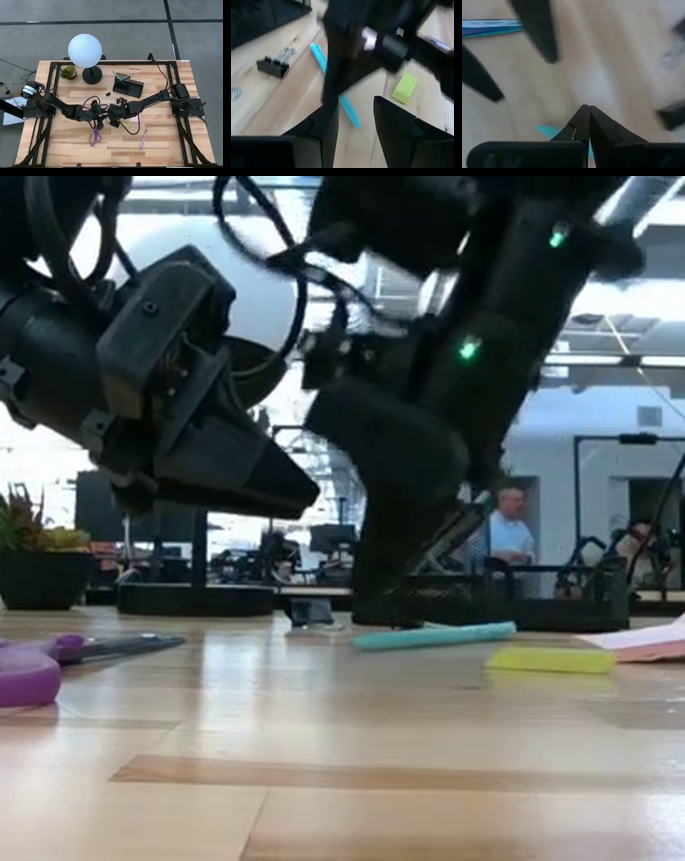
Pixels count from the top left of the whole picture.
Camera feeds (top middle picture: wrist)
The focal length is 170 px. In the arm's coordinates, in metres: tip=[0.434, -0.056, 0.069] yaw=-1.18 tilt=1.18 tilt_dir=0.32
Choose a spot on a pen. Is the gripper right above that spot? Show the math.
Pen: pixel (349, 110)
Going straight down, the gripper lands at: (339, 150)
Gap right in the image ≈ 0.010 m
Gap up in the image ≈ 0.042 m
Image right, in the arm's axes = (cos(yaw), sin(yaw)) = (cos(-1.18), sin(-1.18)) = (0.381, -0.925)
Image up, in the arm's axes = (-sin(yaw), cos(yaw)) = (0.925, 0.381)
Move = gap right * image right + gap up * image up = 0.010 * (0.381, -0.925) + 0.042 * (0.925, 0.381) = (0.043, 0.007) m
New position = tip + move = (0.434, -0.056) + (0.043, 0.007) = (0.477, -0.049) m
Distance to move = sqrt(0.043^2 + 0.007^2) = 0.044 m
Lined up (within 0.02 m)? 0.044 >= 0.02, so no
